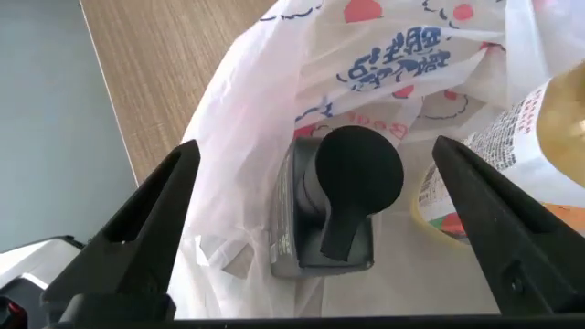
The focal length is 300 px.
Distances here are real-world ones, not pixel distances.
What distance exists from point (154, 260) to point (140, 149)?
0.600ft

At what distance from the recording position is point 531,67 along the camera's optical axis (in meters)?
0.179

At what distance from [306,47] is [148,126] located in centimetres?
15.2

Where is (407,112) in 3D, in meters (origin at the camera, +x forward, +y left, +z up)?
(0.224, -0.091, 0.037)

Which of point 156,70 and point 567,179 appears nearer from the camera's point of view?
point 567,179

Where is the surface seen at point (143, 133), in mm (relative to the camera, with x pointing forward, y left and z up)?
(241, 119, 23)

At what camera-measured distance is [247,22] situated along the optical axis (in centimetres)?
29.6

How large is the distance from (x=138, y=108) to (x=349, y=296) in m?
0.222

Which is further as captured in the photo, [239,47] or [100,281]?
[239,47]

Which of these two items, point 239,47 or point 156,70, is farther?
point 156,70

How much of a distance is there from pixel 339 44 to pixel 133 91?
0.593ft

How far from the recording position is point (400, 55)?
0.204 metres

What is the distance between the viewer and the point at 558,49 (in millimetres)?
168

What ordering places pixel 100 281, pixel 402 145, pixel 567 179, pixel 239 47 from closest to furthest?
1. pixel 100 281
2. pixel 567 179
3. pixel 239 47
4. pixel 402 145

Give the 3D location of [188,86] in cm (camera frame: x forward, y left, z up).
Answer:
(26.2, 8.8, 6.7)

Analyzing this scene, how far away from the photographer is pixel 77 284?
6.1cm

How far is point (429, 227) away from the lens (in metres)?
0.210

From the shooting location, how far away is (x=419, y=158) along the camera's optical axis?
227mm

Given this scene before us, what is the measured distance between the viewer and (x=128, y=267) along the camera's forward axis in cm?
6.5

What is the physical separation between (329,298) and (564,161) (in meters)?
0.141

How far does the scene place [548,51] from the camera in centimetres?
17.2

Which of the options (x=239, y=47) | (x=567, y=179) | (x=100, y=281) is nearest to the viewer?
(x=100, y=281)
